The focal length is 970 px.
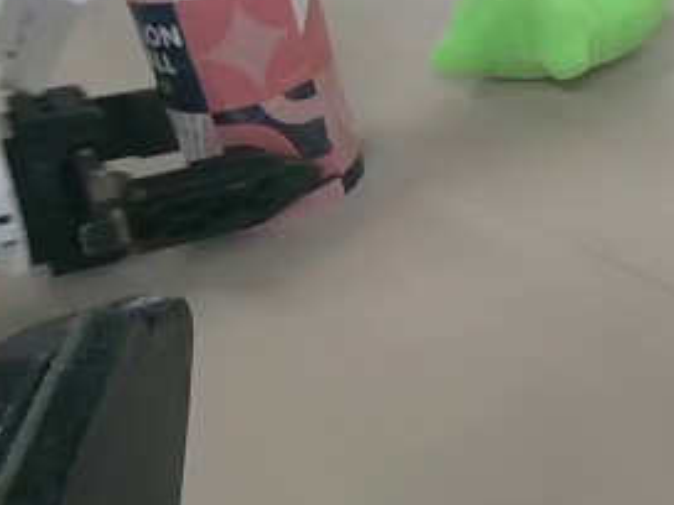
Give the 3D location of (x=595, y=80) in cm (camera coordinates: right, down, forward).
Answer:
(12.2, -8.1, 44.8)

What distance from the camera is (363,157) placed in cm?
44.2

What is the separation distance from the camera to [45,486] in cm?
6.4

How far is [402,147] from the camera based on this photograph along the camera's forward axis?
44.0 cm

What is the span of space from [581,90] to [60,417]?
0.407m

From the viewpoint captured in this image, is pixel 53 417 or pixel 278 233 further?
pixel 278 233

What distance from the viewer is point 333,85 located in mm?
389

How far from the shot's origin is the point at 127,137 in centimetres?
38.6

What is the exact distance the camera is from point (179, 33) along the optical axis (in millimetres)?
358

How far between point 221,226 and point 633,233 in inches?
6.01

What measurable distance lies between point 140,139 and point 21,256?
0.225ft

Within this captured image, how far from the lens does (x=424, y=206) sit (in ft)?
1.298

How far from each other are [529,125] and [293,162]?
11.6 centimetres

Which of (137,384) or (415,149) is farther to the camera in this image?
(415,149)

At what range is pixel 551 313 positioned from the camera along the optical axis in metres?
0.316

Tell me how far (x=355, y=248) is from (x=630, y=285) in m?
0.110

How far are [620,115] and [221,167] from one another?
17.7 cm

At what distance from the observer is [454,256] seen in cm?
36.0

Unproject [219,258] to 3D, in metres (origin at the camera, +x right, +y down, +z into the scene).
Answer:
(-0.047, 0.003, 0.397)

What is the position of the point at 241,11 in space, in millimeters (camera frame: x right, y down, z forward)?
(-34, -88, 358)
